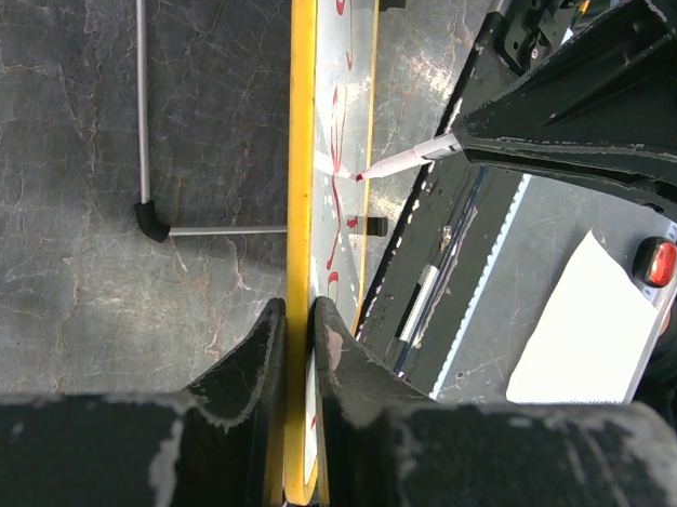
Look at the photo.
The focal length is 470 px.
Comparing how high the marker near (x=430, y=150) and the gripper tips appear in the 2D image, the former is higher.
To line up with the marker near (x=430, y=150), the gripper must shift right.
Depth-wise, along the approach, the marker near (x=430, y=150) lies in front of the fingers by 9 cm.
